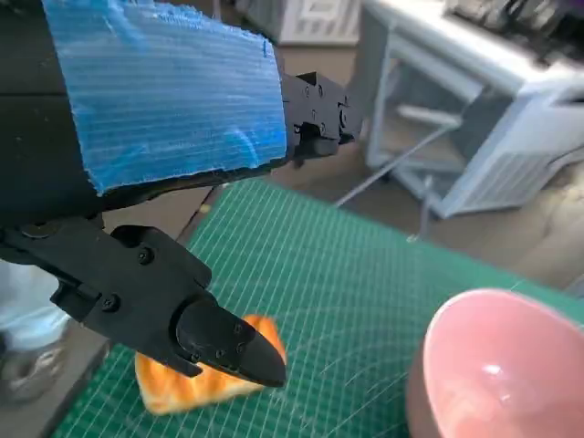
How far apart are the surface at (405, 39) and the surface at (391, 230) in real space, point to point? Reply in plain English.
Going straight from the surface at (405, 39) to the surface at (391, 230) covers 38 inches.
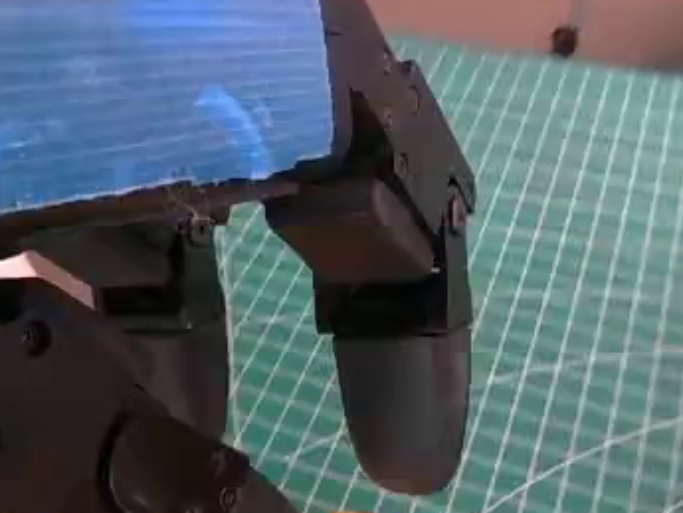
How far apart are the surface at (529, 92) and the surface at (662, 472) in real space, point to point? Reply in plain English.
Going straight from the surface at (529, 92) to the surface at (662, 472) covers 7 inches.
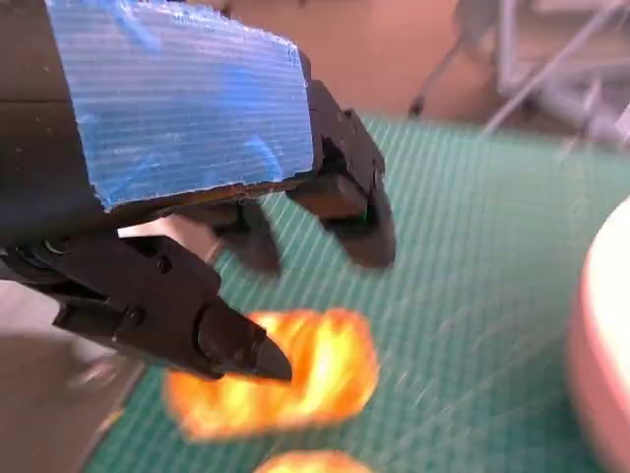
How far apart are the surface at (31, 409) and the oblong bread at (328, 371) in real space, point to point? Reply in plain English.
Going straight from the surface at (31, 409) to the oblong bread at (328, 371) covers 8 inches.
